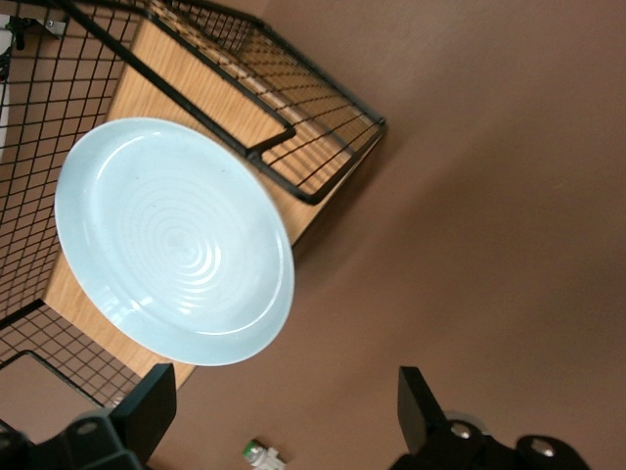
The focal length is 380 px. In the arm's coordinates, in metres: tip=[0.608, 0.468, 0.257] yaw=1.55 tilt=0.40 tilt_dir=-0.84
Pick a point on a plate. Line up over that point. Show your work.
Plate: pixel (172, 235)
Going straight down, the gripper lands at: (375, 203)
Error right in the picture: about -0.110 m
Error up in the picture: about 0.025 m, after correcting for the viewing angle (in raw pixels, the point is below the landing spot)
Picture right, in the arm's axes = (cos(yaw), sin(yaw)) = (cos(1.55), sin(1.55)) = (0.021, 1.000)
Picture up, in the arm's axes = (-sin(yaw), cos(yaw)) = (-1.000, 0.021)
Move = error right * picture right + error up * picture up = -0.110 * (0.021, 1.000) + 0.025 * (-1.000, 0.021) = (-0.027, -0.109) m
Goal = tip + move = (0.608, 0.468) + (-0.027, -0.109) = (0.581, 0.359) m
Distance to move = sqrt((-0.027)^2 + (-0.109)^2) = 0.112 m
Lined up before the move (within 0.02 m)? 0.112 >= 0.02, so no
